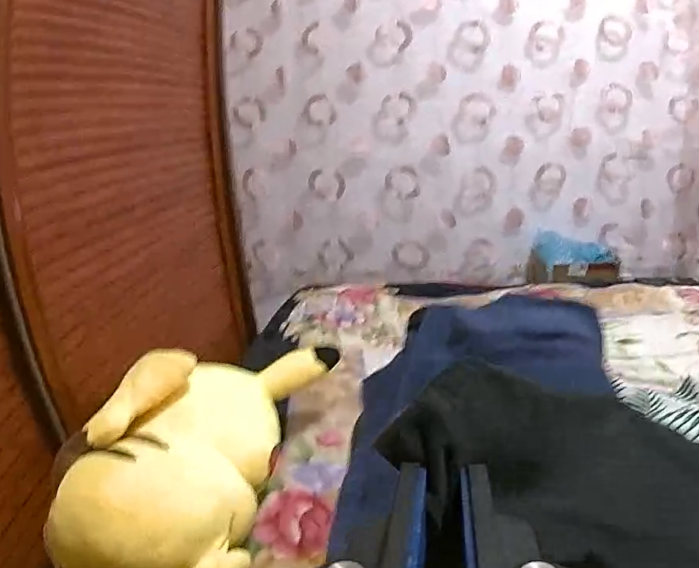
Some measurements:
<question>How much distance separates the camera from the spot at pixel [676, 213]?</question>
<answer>Roughly 1.82 meters</answer>
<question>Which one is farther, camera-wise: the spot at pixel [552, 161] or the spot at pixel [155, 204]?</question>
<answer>The spot at pixel [552, 161]</answer>
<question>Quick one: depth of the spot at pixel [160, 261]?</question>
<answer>Roughly 0.85 meters</answer>
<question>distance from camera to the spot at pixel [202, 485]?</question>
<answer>Roughly 0.48 meters</answer>
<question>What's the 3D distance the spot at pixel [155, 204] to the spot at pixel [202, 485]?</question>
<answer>Roughly 0.55 meters</answer>
